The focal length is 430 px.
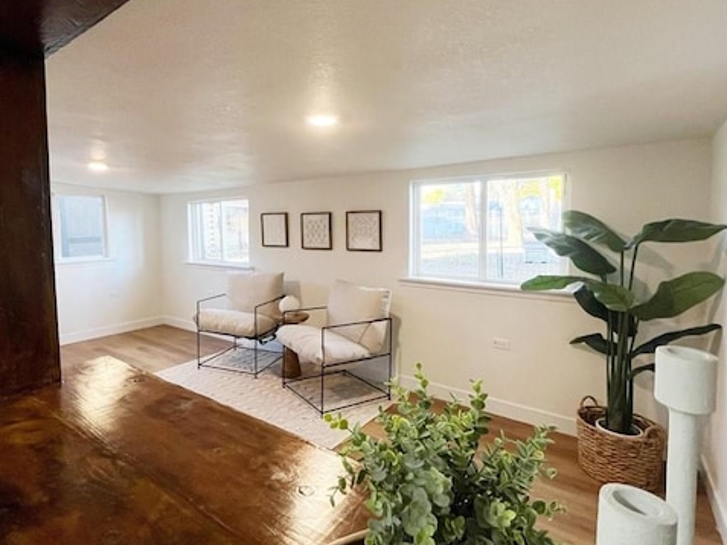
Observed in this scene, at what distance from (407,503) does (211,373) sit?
4089 mm

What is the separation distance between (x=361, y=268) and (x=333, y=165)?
3.46 feet

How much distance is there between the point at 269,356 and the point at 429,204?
2.37 metres

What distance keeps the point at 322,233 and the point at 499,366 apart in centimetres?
202

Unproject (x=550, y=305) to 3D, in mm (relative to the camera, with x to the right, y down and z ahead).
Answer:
(1267, 212, 3127)

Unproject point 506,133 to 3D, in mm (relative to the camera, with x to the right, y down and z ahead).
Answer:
(789, -790, 2458)

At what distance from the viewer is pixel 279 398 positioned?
11.8 ft

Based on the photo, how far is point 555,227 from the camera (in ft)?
10.5

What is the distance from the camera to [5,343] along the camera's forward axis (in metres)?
0.98

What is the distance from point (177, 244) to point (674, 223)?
5426mm

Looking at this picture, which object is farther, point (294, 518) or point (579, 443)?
point (579, 443)

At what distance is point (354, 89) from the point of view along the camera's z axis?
67.2 inches

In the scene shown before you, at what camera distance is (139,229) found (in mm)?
5655

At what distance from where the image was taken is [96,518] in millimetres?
603

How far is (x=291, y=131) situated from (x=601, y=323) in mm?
2327

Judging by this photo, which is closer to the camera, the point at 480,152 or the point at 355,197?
the point at 480,152

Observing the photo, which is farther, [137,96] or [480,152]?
[480,152]

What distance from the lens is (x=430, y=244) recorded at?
12.3 ft

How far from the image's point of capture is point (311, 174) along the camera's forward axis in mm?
4033

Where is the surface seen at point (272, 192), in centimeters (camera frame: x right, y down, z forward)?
(-104, -91, 467)

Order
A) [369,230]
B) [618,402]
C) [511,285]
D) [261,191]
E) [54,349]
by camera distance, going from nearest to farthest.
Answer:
[54,349] < [618,402] < [511,285] < [369,230] < [261,191]

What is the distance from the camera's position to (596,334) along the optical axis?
273cm

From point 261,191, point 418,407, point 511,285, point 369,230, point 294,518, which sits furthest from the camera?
point 261,191
